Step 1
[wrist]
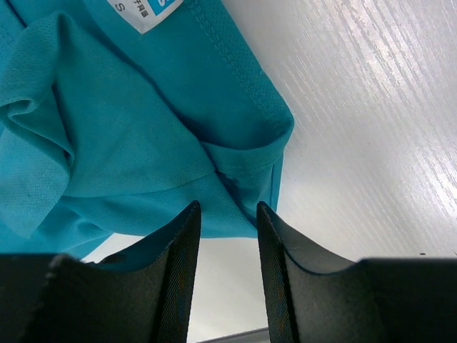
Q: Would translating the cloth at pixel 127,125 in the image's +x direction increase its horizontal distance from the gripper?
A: Nope.
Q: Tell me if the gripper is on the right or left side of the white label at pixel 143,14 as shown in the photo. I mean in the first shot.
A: Right.
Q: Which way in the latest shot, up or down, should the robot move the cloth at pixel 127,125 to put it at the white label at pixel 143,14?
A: Up.
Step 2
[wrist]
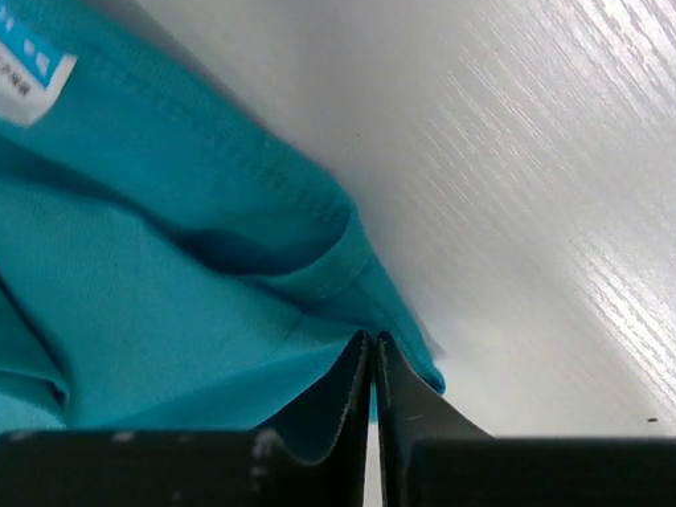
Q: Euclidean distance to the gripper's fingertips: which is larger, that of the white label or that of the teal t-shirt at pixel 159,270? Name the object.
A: The white label.
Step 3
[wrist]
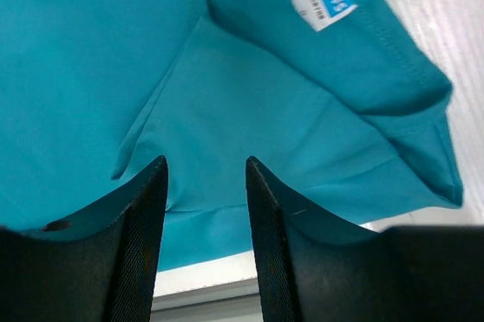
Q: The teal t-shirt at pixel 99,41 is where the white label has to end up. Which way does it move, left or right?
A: Left.
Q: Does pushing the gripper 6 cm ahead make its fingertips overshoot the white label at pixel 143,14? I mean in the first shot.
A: Yep.
